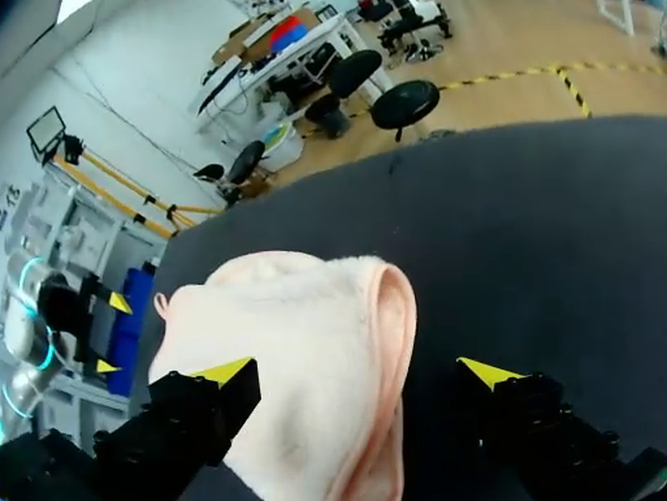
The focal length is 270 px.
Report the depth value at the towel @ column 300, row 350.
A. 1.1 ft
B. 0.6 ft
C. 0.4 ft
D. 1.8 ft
B. 0.6 ft
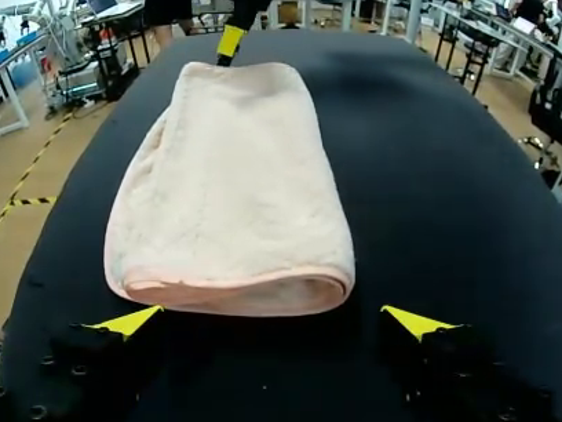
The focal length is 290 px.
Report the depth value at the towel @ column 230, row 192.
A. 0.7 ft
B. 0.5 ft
A. 0.7 ft
